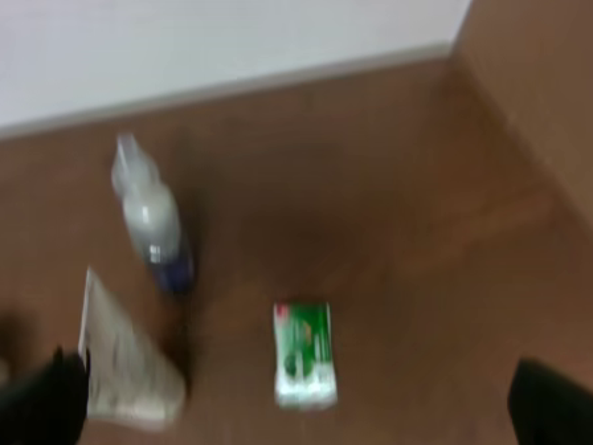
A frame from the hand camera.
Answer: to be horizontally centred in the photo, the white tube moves right.
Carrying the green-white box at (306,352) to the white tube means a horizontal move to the left in the frame.
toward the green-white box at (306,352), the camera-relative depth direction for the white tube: farther
